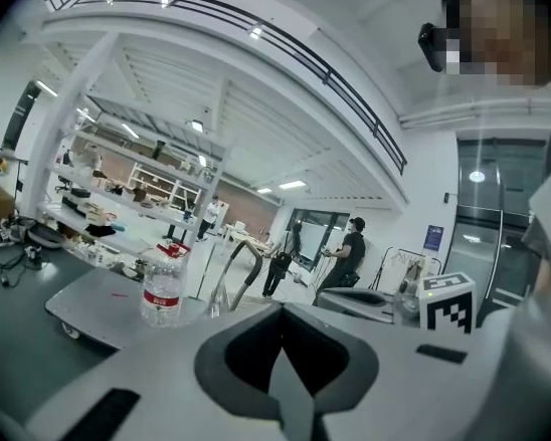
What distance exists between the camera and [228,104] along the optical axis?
7.231ft

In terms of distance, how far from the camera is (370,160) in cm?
205.6

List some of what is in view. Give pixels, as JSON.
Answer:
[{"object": "jug", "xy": [163, 287]}]

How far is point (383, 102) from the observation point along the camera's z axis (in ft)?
8.643

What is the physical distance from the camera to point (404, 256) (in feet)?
7.277

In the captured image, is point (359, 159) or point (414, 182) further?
point (414, 182)

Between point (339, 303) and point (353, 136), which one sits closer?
point (339, 303)

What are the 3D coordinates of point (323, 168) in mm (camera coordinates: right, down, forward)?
(1035, -1151, 3173)

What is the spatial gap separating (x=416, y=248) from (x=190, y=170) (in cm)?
373.3

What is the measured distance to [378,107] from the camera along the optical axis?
8.414 ft

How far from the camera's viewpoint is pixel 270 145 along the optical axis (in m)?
3.065

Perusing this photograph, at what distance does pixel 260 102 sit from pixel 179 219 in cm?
197.2

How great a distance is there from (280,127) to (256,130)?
1.781 feet

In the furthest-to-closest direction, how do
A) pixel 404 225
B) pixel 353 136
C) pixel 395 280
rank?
pixel 404 225
pixel 395 280
pixel 353 136

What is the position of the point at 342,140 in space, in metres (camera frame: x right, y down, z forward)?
(0.865, -1.063, 1.786)

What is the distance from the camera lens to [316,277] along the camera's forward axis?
3.589 m

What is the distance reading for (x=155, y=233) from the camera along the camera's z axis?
3358 millimetres

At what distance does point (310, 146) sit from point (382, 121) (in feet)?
6.334
